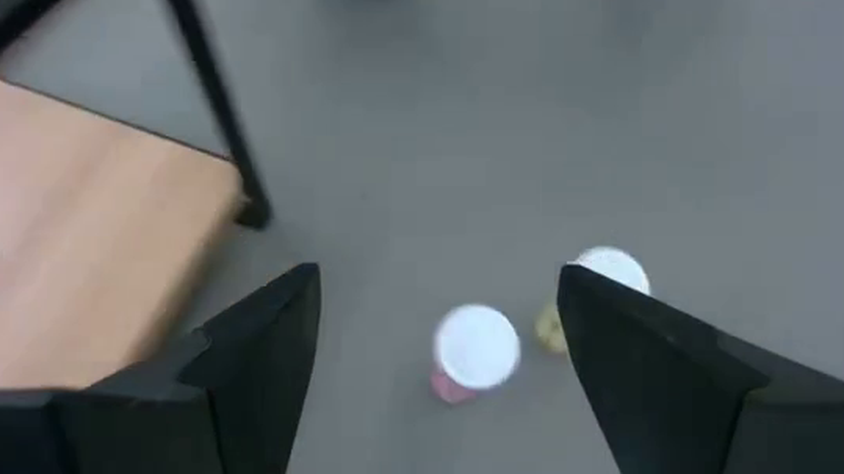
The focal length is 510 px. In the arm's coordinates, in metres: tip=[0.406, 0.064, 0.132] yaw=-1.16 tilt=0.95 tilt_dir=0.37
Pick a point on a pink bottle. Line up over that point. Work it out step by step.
Pink bottle: pixel (473, 349)
Where the gripper would land: (405, 413)
Gap right in the image ≈ 0.020 m
Gap up in the image ≈ 0.008 m
Image right, in the arm's axes = (cos(yaw), sin(yaw)) = (cos(-1.16), sin(-1.16)) = (0.399, -0.917)
Image up, in the arm's axes = (-sin(yaw), cos(yaw)) = (0.917, 0.399)
Move = gap right * image right + gap up * image up = 0.020 * (0.399, -0.917) + 0.008 * (0.917, 0.399) = (0.015, -0.015) m
New position = tip + move = (0.406, 0.064) + (0.015, -0.015) = (0.421, 0.049) m
Distance to move = sqrt(0.015^2 + (-0.015)^2) = 0.021 m
Lined up before the move (within 0.02 m)? 0.021 >= 0.02, so no
